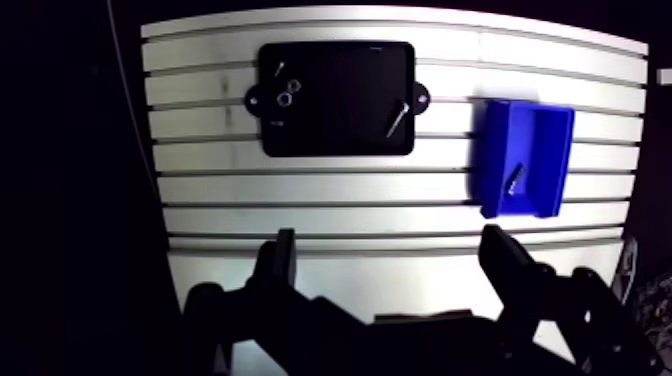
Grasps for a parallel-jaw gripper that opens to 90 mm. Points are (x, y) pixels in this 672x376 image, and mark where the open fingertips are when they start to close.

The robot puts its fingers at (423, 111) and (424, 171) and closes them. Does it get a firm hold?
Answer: No

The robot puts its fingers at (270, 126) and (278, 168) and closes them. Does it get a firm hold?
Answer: No

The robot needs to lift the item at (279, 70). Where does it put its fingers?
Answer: [[325, 118], [332, 166]]

